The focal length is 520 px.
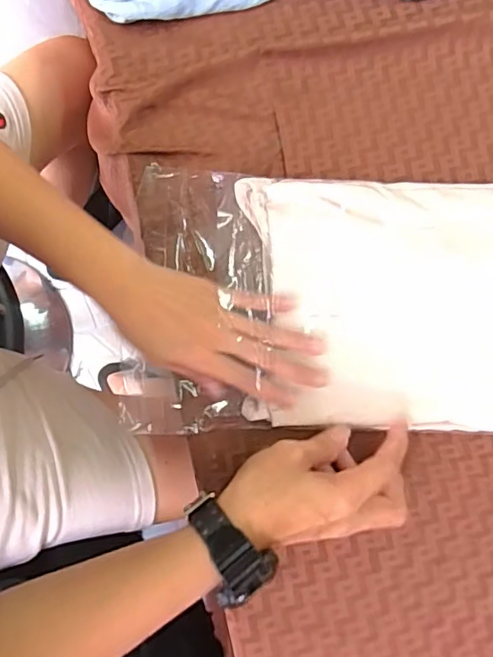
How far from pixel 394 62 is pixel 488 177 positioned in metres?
0.14

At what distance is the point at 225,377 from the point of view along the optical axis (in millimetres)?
432

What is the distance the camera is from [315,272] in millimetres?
463

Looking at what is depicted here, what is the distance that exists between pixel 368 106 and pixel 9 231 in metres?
0.35

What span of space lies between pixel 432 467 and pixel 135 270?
30.3 centimetres

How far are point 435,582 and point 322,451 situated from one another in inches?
6.12

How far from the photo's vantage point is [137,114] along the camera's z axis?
434mm

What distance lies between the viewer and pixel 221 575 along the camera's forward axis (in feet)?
1.25

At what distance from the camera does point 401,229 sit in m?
0.48

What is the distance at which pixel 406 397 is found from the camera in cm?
47.3

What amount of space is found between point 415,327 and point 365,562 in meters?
0.19

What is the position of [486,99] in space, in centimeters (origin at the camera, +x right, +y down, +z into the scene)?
(21.8, -22.9, 52.6)

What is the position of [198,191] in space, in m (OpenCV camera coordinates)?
(-0.047, -0.129, 0.450)

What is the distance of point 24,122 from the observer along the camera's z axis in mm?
530

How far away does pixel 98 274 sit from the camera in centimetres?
37.9

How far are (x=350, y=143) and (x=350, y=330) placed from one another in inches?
6.91

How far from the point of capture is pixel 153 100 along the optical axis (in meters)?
0.43

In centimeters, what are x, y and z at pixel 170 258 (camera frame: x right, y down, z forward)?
(-7.2, -6.9, 44.9)

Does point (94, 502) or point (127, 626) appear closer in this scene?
point (127, 626)
